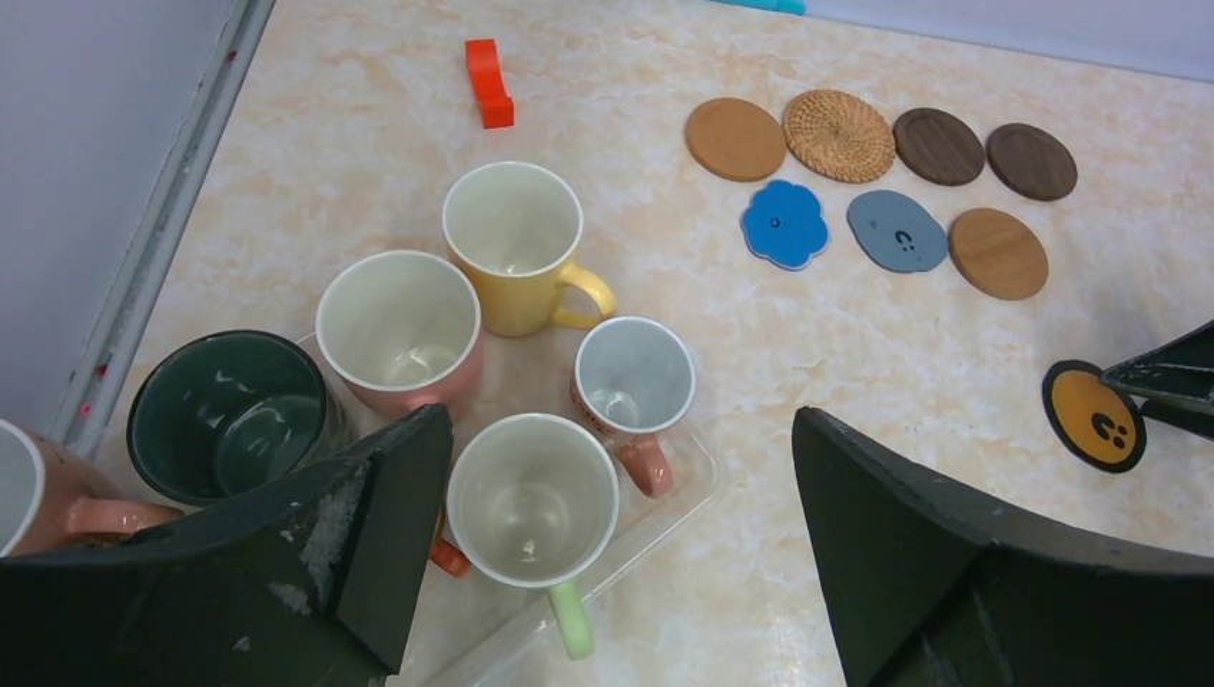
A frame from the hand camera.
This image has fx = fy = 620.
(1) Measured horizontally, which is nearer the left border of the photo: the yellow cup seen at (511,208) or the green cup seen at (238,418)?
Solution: the green cup
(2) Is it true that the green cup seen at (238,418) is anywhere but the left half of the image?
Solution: no
